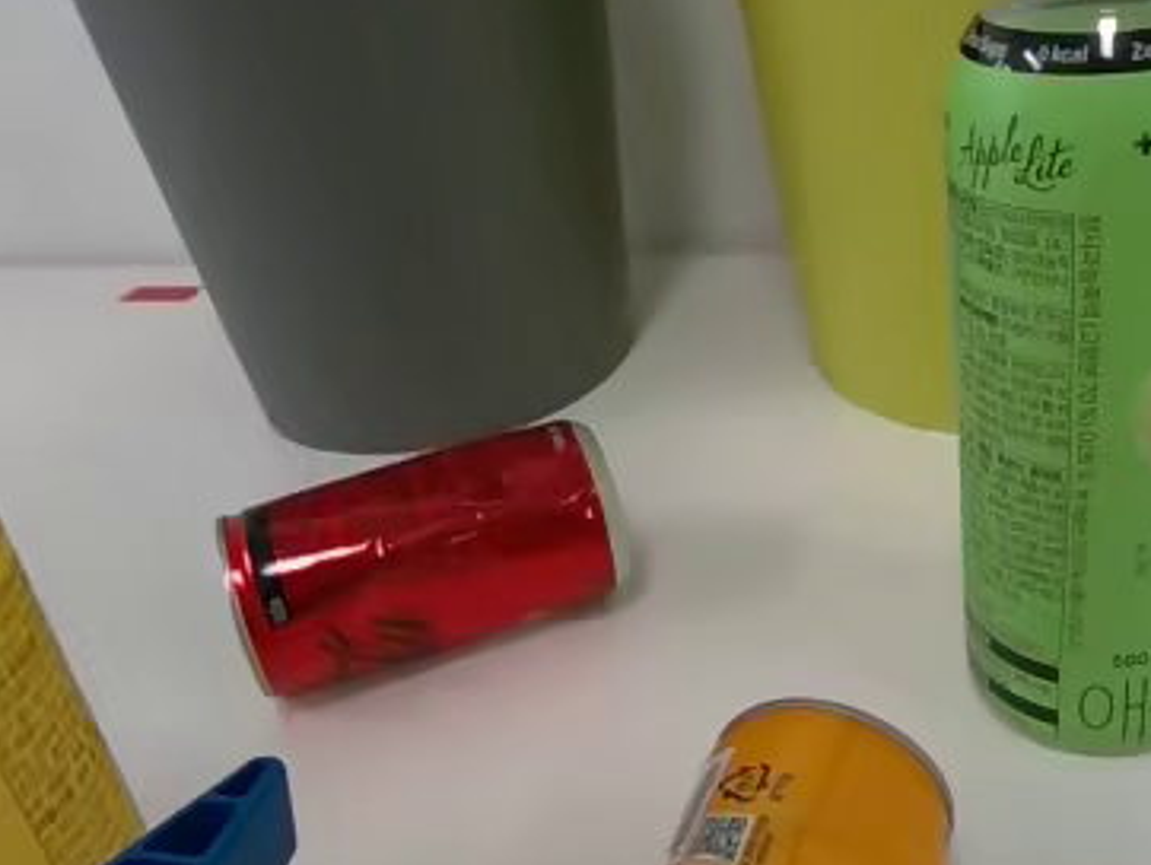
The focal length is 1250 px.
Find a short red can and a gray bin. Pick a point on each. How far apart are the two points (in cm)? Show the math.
Short red can: pixel (424, 551), depth ≈ 33.1 cm
Gray bin: pixel (376, 84), depth ≈ 39.8 cm
Difference across the image ≈ 14.6 cm
Depth difference = 39.8 - 33.1 = 6.7 cm
Distance = √(difference across the image² + depth difference²) = √(14.6² + 6.7²) = 16.1 cm
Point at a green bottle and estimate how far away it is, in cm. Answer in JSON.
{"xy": [1108, 294], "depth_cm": 23.6}
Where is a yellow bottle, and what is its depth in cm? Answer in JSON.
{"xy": [42, 736], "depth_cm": 21.3}
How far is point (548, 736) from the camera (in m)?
0.323
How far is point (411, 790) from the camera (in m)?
0.311
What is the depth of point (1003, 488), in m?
0.271
